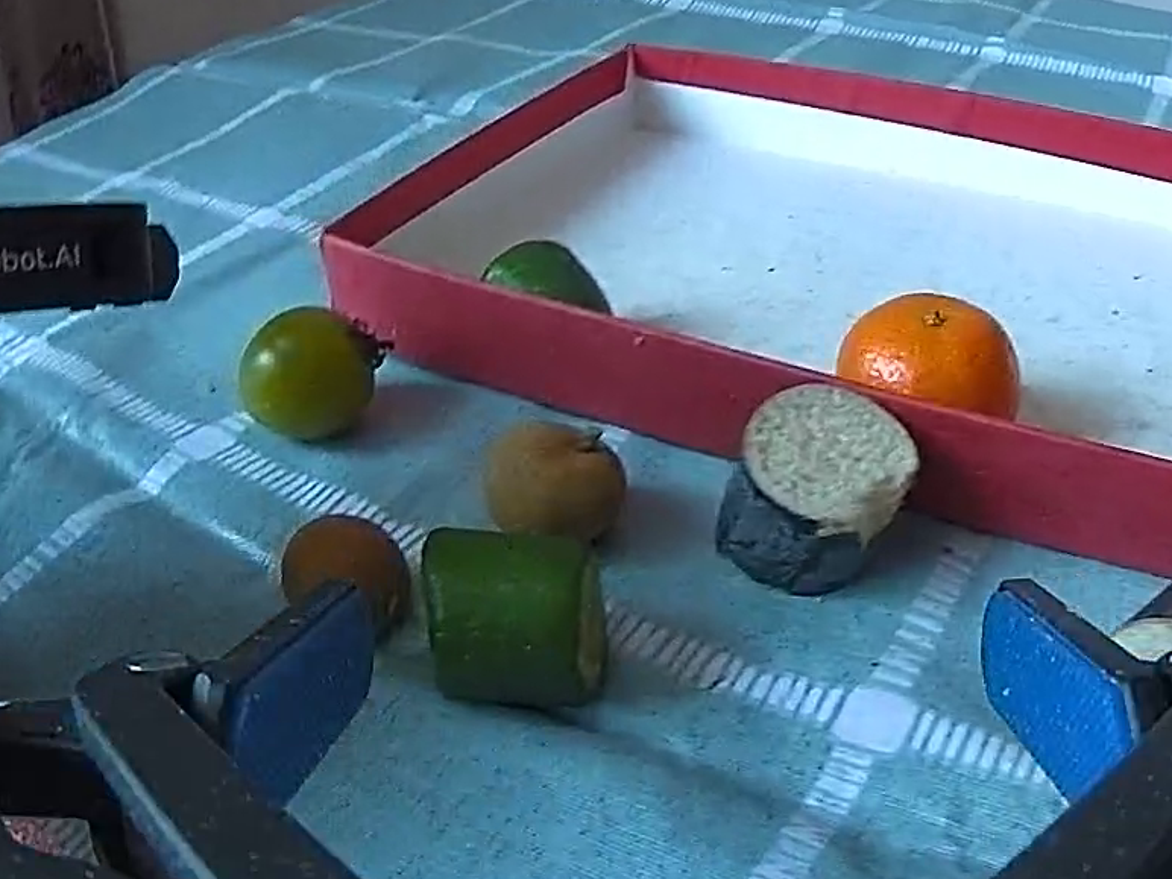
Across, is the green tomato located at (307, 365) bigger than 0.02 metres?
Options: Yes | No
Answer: Yes
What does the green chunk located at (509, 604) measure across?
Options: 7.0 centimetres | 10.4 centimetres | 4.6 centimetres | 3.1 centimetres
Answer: 3.1 centimetres
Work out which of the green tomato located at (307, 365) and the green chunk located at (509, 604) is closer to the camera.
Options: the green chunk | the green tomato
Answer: the green chunk
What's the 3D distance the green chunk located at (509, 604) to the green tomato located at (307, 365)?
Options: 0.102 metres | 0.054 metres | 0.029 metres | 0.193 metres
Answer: 0.102 metres
